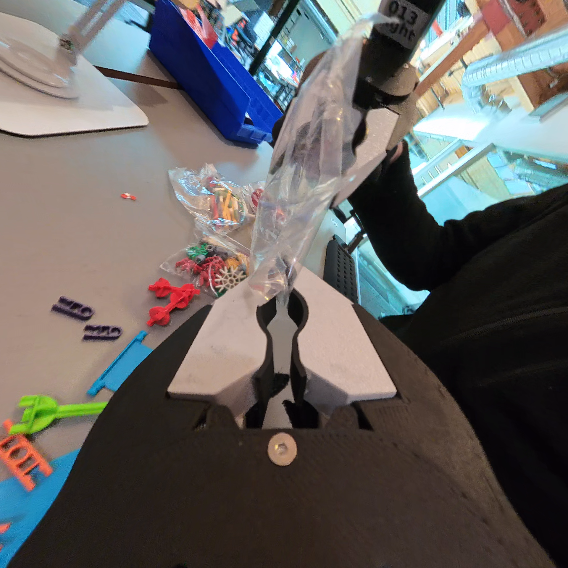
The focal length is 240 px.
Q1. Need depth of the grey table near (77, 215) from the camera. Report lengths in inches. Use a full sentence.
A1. Looking through the camera, the grey table near (77, 215) is about 8.7 in away.

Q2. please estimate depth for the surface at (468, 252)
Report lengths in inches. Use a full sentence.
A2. Along the camera's viewing axis, the surface at (468, 252) is 14.8 in out.

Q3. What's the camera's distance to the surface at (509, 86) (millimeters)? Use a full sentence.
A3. The surface at (509, 86) appears at a camera distance of 3843 mm.

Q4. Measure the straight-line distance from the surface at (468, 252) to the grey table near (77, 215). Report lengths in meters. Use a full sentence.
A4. Going straight from the surface at (468, 252) to the grey table near (77, 215) covers 0.508 m.

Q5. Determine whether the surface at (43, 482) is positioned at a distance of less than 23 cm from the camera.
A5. Yes.

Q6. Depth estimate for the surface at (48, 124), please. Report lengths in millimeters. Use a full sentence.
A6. Relative to the camera, the surface at (48, 124) sits at a depth of 248 mm.

